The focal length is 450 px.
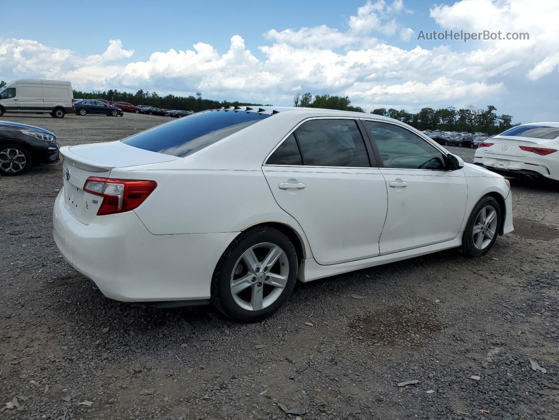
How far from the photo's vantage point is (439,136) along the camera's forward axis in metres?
46.8

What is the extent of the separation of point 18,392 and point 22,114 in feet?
114

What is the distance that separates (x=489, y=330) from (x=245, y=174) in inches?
85.6

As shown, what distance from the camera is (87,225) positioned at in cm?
286

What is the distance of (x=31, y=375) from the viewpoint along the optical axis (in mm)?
2576

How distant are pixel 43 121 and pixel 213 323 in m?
28.4

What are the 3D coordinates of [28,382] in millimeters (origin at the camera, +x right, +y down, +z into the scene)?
(-1413, 968, 2516)

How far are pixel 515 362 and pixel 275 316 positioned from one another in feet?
5.49

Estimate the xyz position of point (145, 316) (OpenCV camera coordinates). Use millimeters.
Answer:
(-1000, 795, 3334)

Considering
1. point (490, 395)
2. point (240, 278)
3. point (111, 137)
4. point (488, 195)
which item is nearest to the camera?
point (490, 395)

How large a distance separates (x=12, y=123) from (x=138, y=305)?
7444 mm

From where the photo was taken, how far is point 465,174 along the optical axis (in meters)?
4.66

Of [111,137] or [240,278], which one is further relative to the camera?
[111,137]

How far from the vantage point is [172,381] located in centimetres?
261

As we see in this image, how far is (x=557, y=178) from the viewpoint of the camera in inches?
370

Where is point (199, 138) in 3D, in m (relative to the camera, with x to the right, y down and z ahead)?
(-0.58, -0.52, 3.26)

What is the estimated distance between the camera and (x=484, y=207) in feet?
16.1

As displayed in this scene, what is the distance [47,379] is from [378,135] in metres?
3.13

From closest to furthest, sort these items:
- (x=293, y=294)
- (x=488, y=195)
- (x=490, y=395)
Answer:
(x=490, y=395) → (x=293, y=294) → (x=488, y=195)

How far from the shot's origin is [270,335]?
10.4ft

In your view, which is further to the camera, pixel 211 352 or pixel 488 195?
pixel 488 195

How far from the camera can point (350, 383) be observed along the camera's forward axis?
2.66 m
